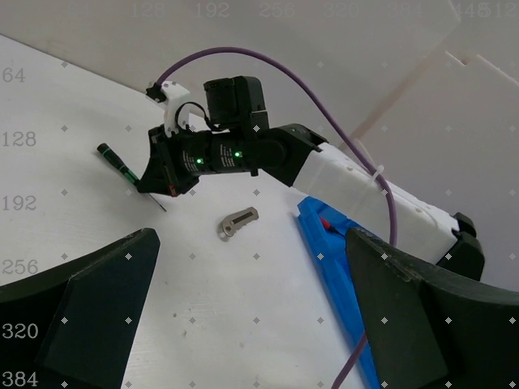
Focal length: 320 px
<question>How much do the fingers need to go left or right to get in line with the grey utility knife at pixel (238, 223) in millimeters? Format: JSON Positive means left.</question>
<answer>{"left_mm": 38}</answer>
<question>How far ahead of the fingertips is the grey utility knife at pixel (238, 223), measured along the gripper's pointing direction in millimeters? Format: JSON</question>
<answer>{"answer_mm": 258}</answer>
